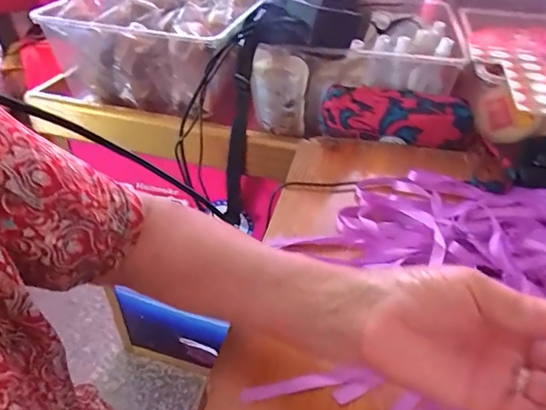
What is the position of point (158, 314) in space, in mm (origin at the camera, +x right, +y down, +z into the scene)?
(-264, 253, 1020)

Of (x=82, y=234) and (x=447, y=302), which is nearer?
(x=447, y=302)

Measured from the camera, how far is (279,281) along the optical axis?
0.29m

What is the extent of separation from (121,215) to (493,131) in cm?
47.2

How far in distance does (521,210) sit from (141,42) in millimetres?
538

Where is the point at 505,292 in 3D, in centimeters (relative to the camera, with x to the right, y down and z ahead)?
(12.3, 4.6, 23.4)

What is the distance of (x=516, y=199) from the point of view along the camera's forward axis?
0.43 m

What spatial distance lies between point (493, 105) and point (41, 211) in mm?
545

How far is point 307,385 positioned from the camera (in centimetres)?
30.3

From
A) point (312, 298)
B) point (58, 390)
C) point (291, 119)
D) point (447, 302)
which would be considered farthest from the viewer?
point (291, 119)

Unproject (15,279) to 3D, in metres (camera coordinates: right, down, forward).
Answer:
(-0.145, 0.042, 0.248)

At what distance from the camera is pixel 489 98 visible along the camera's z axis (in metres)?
0.57

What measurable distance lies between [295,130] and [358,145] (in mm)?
127

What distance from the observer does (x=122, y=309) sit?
1052mm

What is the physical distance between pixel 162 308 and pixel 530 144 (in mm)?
796

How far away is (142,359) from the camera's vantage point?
1143 millimetres

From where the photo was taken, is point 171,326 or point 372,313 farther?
point 171,326

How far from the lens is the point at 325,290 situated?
27.2 cm

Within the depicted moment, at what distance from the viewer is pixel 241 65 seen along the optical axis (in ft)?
1.89

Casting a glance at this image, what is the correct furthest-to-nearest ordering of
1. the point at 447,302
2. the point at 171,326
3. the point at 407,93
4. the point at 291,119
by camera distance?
the point at 171,326 → the point at 291,119 → the point at 407,93 → the point at 447,302

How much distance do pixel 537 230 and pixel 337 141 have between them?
0.835ft

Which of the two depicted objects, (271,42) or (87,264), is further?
(271,42)

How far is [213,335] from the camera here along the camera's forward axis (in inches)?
39.13
